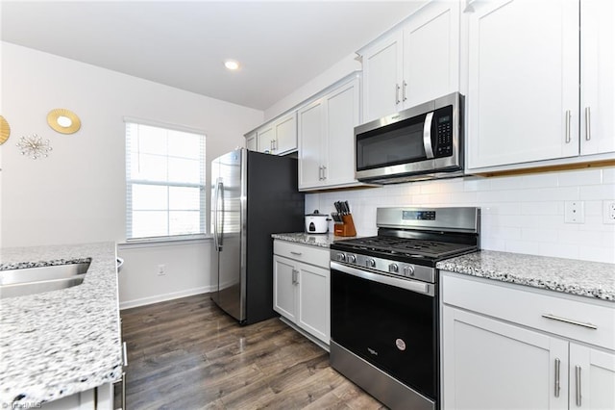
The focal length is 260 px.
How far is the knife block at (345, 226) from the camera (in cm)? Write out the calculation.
Edge pixels: (345, 214), (345, 237)
Actual size ≈ 22.4 cm
Size in pixels = 237 − 214 = 23 px
Distance = focal length × actual size / size in pixels = 260 × 22.4 / 23 = 253.2 cm
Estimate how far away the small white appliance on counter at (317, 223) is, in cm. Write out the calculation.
Edge pixels: (304, 219), (330, 219)
Actual size ≈ 28.0 cm
Size in pixels = 330 − 304 = 26 px
Distance = focal length × actual size / size in pixels = 260 × 28.0 / 26 = 280.0 cm
